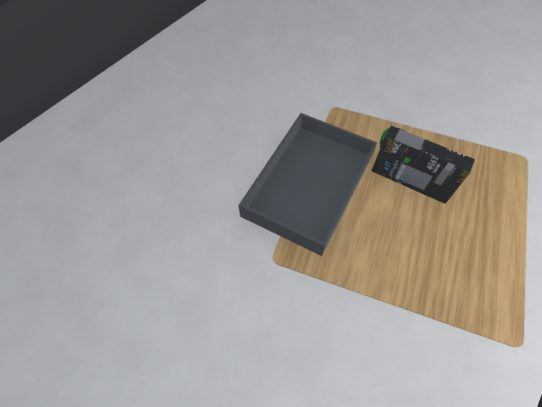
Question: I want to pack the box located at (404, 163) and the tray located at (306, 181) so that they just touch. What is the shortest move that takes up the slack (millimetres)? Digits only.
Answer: 10

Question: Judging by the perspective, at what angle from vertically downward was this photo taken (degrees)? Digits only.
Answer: 31

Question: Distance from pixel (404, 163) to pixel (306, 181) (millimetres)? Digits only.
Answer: 151

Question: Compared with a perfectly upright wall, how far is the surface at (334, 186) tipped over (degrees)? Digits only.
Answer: 90

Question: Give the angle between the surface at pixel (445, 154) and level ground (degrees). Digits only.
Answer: 0

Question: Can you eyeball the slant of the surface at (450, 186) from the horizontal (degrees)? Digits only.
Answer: 90

